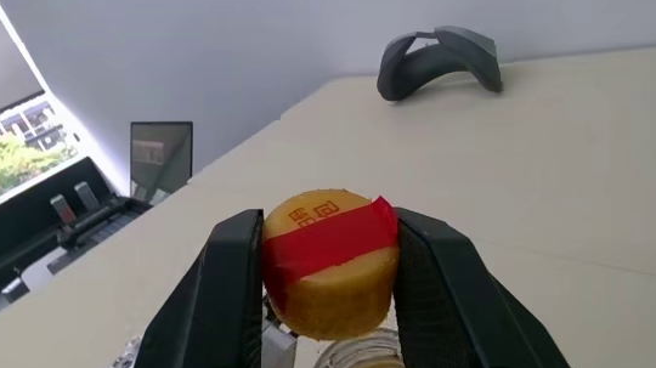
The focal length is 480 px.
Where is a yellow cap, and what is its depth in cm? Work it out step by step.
Pixel: (329, 265)
Endpoints: (331, 190), (331, 339)
Apparent span = 339 - 190 = 149 px
True span ≈ 2.9 cm
Depth = focal length × true span / apparent span = 480 × 2.9 / 149 = 9.3 cm
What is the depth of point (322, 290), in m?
0.08
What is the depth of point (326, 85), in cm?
92.3
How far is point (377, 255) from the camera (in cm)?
8.6
